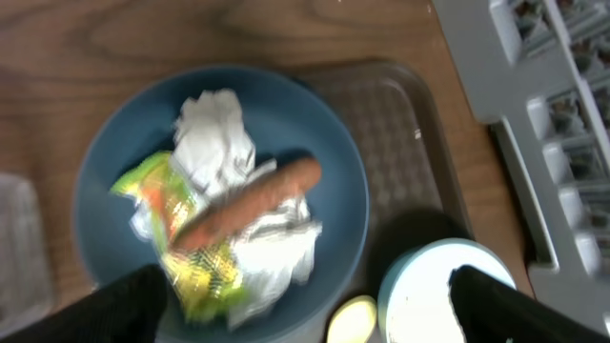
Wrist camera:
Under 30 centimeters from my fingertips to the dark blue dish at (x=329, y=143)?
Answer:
Yes.
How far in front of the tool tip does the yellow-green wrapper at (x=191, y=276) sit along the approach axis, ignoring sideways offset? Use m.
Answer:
0.097 meters.
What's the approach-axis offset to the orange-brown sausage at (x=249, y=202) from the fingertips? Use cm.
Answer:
12.7 centimeters.
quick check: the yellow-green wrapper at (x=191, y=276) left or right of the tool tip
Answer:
Left.
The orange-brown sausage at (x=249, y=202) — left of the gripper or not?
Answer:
Yes.
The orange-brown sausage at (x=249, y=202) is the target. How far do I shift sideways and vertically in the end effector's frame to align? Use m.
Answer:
Left: 0.043 meters; down: 0.050 meters.
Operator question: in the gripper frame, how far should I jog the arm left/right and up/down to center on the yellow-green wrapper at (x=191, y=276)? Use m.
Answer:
Left: 0.084 meters; down: 0.095 meters.
